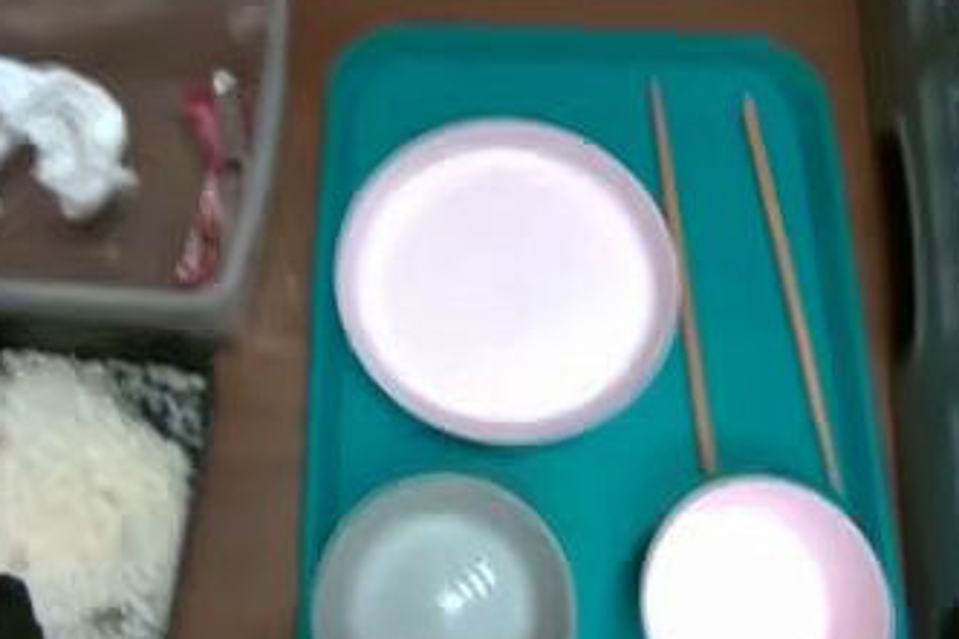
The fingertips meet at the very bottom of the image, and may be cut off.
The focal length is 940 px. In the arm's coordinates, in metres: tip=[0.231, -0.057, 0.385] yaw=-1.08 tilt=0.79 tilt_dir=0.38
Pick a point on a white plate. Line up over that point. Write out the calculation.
White plate: at (506, 255)
Going straight down, the gripper lands at: (403, 618)
Error right in the image: about 0.052 m
Error up in the image: about 0.195 m
Image right, in the arm's axes = (cos(yaw), sin(yaw)) = (cos(-1.08), sin(-1.08)) = (0.471, -0.882)
Image up, in the arm's axes = (-sin(yaw), cos(yaw)) = (0.882, 0.471)
Move = error right * image right + error up * image up = 0.052 * (0.471, -0.882) + 0.195 * (0.882, 0.471) = (0.196, 0.046) m
Target = tip + move = (0.231, -0.057) + (0.196, 0.046) = (0.427, -0.011) m
Length of the move = sqrt(0.196^2 + 0.046^2) = 0.201 m
Lined up before moving (within 0.02 m)? 0.201 >= 0.02, so no
